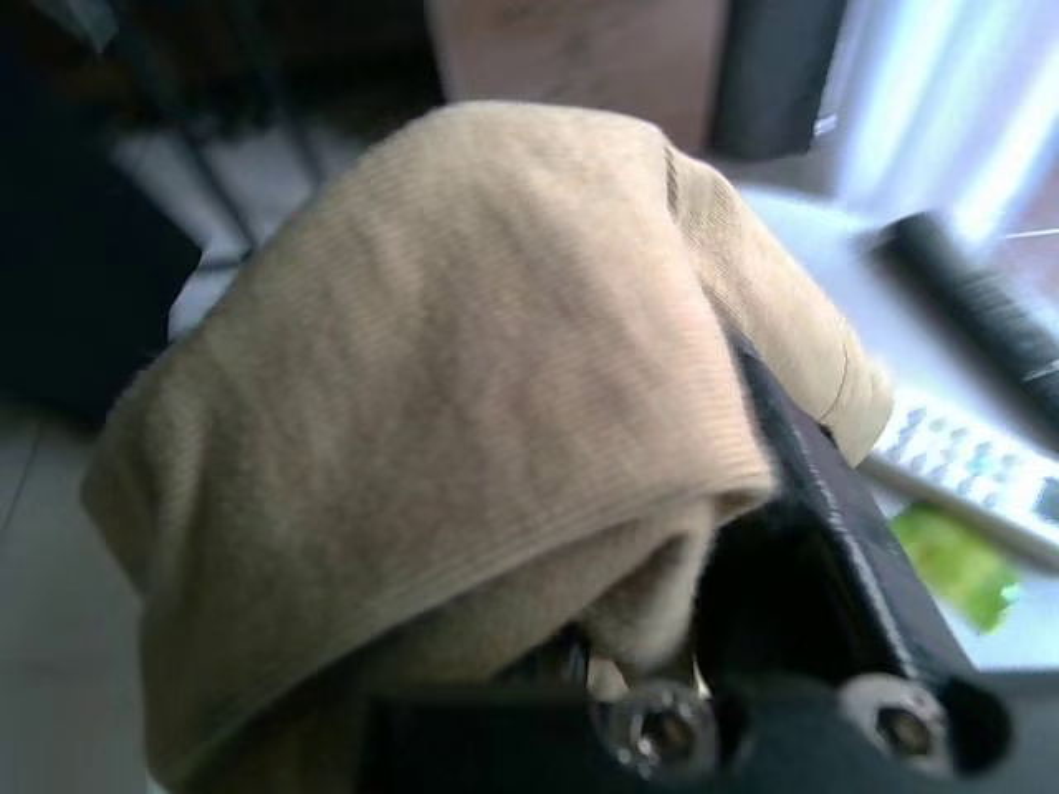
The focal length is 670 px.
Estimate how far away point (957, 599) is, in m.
0.250
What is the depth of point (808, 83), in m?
0.920
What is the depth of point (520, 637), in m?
0.061
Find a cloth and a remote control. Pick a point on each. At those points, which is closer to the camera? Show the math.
Cloth: pixel (431, 349), depth ~ 5.8 cm
Remote control: pixel (975, 454), depth ~ 26.0 cm
Comparison: 5.8 < 26.0
Closer to the camera: cloth
